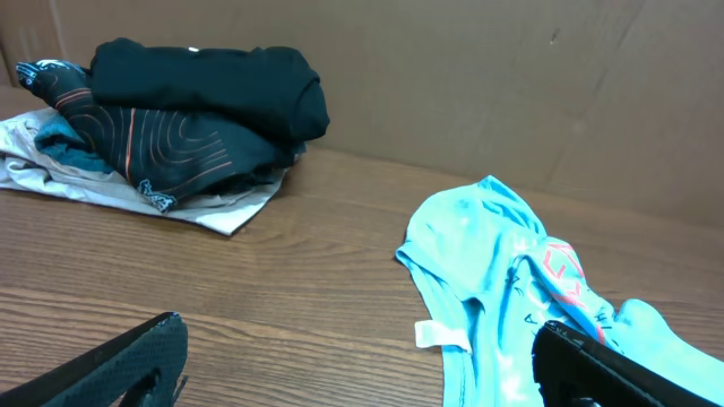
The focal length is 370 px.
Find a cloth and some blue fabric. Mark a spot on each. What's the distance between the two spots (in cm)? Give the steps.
Cloth: at (257, 85), depth ≈ 38.6 cm
Blue fabric: at (61, 145), depth ≈ 34.9 cm
Difference in the image plane ≈ 19.1 cm
Depth difference = 38.6 − 34.9 = 3.7 cm
Distance = √(difference in the image plane² + depth difference²) = √(19.1² + 3.7²) = 19.5 cm
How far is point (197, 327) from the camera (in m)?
0.28
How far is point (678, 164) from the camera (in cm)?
62.4
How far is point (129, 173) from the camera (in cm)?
34.0
